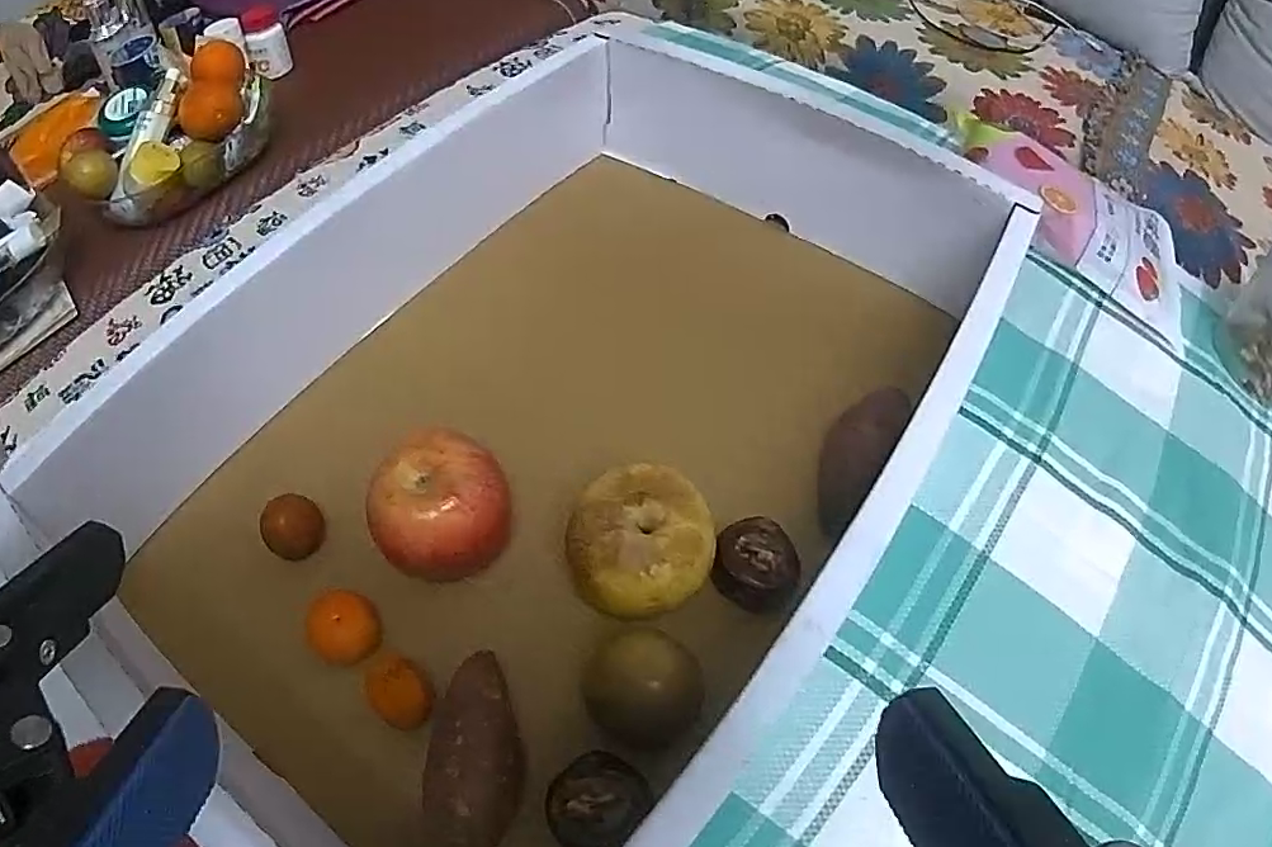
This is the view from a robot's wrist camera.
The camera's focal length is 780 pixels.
In relation to the yellow pear-like fruit @ x=639, y=539, is the white-walled box @ x=899, y=473 right or left in the image?
Right.
Would a 20 cm gap between the fingers be wide enough for the red apple? (yes/no)
Yes.
Does the yellow pear-like fruit @ x=639, y=539 span less than 10 cm in width? (yes/no)
Yes.
Versus the greenish round fruit @ x=642, y=685, is the checked green cloth @ x=1166, y=613 further right or further left in the image?
Right.
Is the white-walled box @ x=899, y=473 sitting left or right of the reddish-brown small fruit @ x=293, y=526 in the photo?
Right.
Which direction, right or left, gets the greenish round fruit @ x=642, y=685 over to the red apple?
Left.
